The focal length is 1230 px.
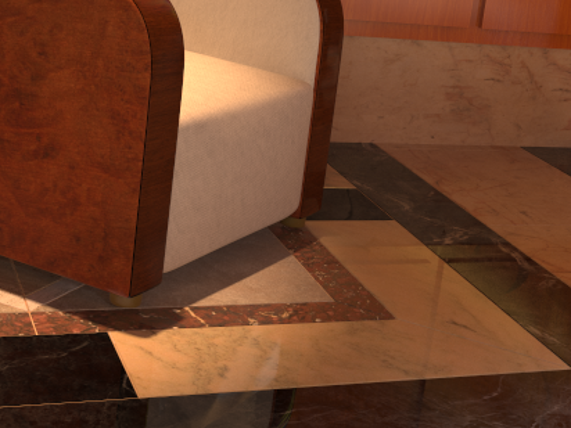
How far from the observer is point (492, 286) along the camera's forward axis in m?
2.61

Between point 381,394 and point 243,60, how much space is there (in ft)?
3.08

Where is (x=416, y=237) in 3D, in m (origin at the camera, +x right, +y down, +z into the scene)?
(0.30, 0.05, 2.86)

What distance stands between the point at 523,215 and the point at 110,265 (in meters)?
1.28

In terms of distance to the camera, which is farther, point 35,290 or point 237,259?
point 237,259

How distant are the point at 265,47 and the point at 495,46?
47.1 inches

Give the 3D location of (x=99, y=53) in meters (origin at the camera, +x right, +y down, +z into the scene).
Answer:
(-0.32, -0.28, 2.13)

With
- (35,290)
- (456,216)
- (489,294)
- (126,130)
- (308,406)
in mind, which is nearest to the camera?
(308,406)

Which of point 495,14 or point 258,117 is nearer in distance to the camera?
point 258,117

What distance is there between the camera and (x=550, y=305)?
254cm

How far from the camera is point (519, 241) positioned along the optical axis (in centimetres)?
291

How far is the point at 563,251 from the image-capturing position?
288 centimetres

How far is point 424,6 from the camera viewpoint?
11.5 ft

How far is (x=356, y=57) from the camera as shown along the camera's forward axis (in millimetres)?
3518

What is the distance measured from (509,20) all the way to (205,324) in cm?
174

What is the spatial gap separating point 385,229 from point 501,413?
0.89m

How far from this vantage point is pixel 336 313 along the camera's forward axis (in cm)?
238

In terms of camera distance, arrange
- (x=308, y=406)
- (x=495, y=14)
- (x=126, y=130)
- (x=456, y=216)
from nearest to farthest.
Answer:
(x=308, y=406), (x=126, y=130), (x=456, y=216), (x=495, y=14)

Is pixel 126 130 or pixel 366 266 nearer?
pixel 126 130

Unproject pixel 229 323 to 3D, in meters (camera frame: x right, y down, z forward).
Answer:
(-0.10, 0.20, 2.28)

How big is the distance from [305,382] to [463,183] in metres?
1.37

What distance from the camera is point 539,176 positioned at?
11.5 feet

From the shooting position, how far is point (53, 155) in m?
2.23
